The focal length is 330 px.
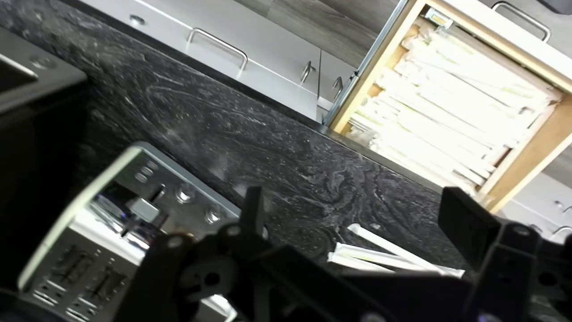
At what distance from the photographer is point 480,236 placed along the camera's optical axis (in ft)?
0.416

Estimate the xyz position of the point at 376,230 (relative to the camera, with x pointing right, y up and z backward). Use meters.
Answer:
(0.153, -0.119, -0.570)

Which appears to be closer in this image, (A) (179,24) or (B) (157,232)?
(B) (157,232)

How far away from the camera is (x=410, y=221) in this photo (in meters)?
0.556

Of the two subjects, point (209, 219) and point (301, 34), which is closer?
point (209, 219)

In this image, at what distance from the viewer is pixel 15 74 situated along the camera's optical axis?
0.386 m

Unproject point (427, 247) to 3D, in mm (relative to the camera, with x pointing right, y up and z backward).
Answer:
(246, -151, -580)

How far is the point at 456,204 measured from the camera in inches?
5.62

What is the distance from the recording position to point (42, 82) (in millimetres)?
399

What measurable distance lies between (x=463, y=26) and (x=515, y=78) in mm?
154

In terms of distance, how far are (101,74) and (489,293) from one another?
0.527 meters

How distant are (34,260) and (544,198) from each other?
5.671ft

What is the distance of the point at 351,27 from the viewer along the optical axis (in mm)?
1169

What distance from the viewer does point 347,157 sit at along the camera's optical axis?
1.653 feet

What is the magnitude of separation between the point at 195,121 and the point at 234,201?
15.0cm

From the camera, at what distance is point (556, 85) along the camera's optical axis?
0.529 metres

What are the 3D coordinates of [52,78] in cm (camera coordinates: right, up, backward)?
(-29.6, 10.5, -41.3)

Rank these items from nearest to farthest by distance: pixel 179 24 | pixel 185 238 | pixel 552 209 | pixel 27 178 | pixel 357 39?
pixel 185 238
pixel 27 178
pixel 179 24
pixel 357 39
pixel 552 209

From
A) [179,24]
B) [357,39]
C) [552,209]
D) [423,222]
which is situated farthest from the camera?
[552,209]

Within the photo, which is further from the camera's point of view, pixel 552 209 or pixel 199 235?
pixel 552 209

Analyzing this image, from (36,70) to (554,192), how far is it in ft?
5.754

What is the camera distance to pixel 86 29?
1.451ft

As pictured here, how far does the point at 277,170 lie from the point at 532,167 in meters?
0.440
